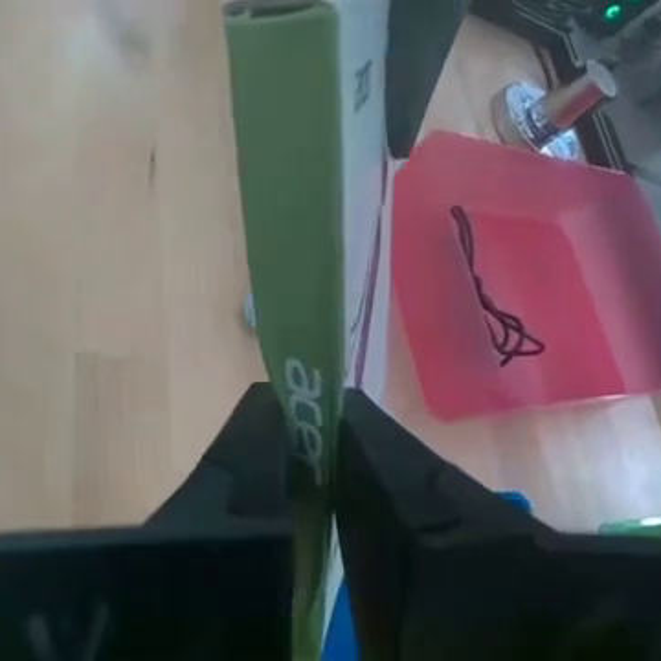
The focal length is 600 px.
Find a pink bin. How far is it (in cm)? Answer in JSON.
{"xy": [575, 268], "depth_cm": 53.0}
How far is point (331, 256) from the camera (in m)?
0.075
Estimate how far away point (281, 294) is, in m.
0.079
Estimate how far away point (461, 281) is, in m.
0.354
